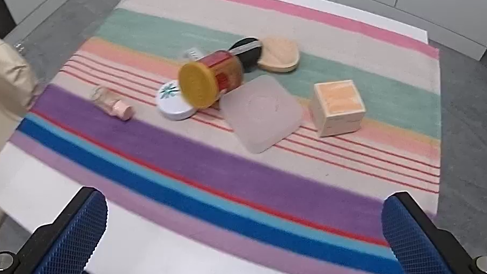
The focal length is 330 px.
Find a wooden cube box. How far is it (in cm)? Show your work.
Location: (339, 108)
Edges: (332, 81), (342, 134)
Size in pixels = √((342 - 332)² + (134 - 81)²) = 54 px
Physical size ≈ 6.5 cm
Depth = focal length · physical size / size in pixels = 330 · 6.5 / 54 = 39.7 cm
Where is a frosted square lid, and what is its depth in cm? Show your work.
Location: (263, 112)
Edges: (232, 131), (290, 93)
Size in pixels = √((290 - 232)² + (131 - 93)²) = 69 px
Physical size ≈ 8.3 cm
Depth = focal length · physical size / size in pixels = 330 · 8.3 / 69 = 39.7 cm
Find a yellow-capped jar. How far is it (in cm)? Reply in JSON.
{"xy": [212, 79], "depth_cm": 36.9}
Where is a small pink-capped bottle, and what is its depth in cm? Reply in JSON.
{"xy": [112, 103], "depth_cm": 40.5}
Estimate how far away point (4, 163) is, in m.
0.361
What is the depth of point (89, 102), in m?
0.426
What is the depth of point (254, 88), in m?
0.413
